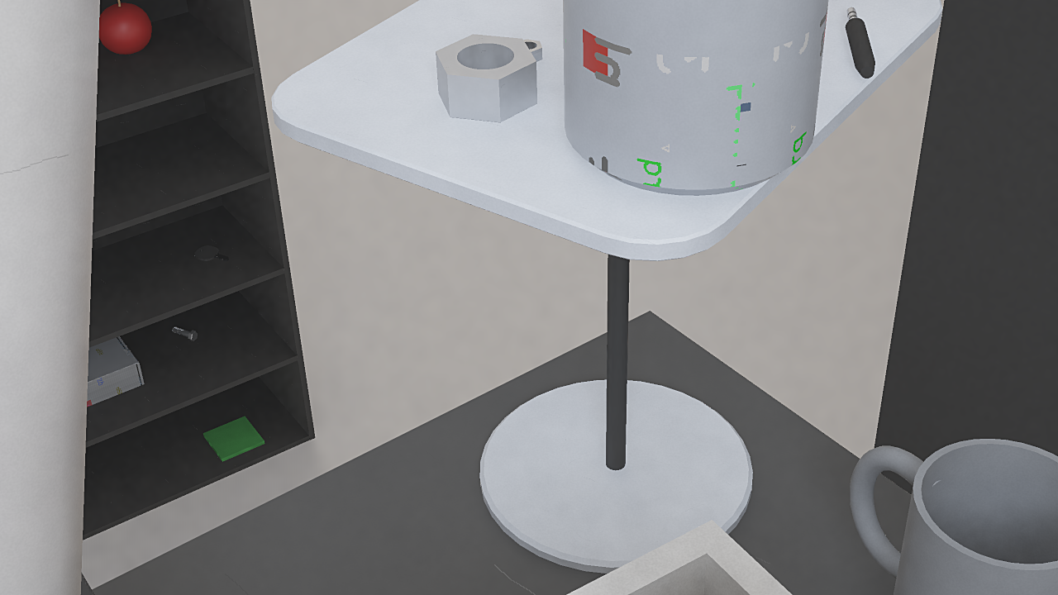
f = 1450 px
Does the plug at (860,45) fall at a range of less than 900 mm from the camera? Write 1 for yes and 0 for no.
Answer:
1
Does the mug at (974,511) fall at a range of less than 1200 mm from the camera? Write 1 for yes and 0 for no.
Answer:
1
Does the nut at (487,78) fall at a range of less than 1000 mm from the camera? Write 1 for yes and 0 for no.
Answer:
1
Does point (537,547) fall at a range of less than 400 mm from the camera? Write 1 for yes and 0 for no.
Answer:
0
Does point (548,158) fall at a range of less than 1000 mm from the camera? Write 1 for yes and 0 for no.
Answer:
1
